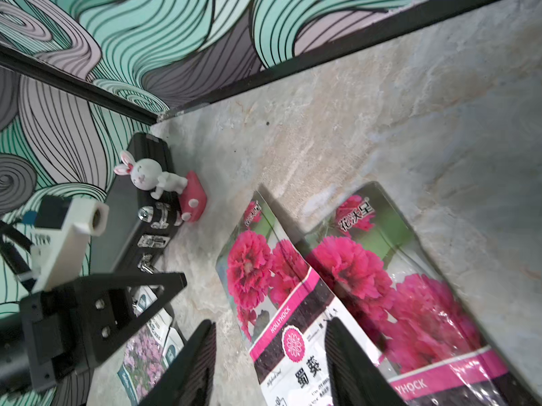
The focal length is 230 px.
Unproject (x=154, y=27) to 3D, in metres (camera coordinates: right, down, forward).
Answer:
(-0.156, -0.219, 0.298)

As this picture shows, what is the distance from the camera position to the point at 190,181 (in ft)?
1.137

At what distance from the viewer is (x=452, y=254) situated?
136 millimetres

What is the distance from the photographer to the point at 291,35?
249mm

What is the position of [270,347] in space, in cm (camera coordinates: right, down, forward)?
(0.0, 12.0, 20.4)

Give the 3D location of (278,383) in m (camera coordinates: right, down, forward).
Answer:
(0.006, 0.142, 0.193)

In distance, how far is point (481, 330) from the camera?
4.85 inches

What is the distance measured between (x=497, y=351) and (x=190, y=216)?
0.316 metres

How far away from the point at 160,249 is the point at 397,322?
0.349m

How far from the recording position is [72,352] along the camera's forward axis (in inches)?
6.47

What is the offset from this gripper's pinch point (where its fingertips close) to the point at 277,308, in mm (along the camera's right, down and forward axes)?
(8, 38, 110)

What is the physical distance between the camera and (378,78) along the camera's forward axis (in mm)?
186

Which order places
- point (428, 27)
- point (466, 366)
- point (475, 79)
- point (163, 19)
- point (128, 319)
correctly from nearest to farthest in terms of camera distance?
point (466, 366) < point (475, 79) < point (428, 27) < point (128, 319) < point (163, 19)

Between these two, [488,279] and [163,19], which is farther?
[163,19]

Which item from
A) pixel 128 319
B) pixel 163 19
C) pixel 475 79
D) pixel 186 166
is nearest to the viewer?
pixel 475 79

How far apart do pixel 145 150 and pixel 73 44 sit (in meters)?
0.198

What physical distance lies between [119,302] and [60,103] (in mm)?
527

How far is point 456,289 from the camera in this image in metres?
0.133

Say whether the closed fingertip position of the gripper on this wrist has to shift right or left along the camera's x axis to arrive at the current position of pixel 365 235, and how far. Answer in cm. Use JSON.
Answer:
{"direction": "right", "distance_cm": 7.1}

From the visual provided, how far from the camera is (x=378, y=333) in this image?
0.153 meters

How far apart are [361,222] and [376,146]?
0.183ft

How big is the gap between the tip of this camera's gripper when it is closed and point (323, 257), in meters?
0.104

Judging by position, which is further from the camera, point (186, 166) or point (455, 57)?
point (186, 166)

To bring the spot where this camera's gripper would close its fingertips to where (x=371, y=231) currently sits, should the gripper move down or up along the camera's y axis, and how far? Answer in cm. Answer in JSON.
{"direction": "up", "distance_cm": 3.1}

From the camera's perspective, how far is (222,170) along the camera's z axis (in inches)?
12.22

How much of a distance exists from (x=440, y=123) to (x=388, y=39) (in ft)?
0.300

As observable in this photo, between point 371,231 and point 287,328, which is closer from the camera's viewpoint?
point 371,231
